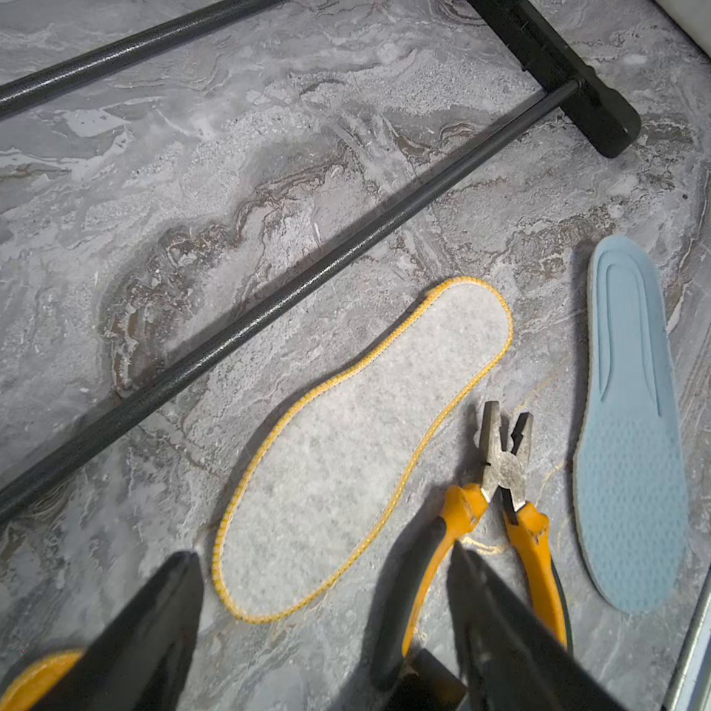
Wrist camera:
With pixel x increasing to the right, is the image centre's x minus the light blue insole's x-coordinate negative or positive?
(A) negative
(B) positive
A
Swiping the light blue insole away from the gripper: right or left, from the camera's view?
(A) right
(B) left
A
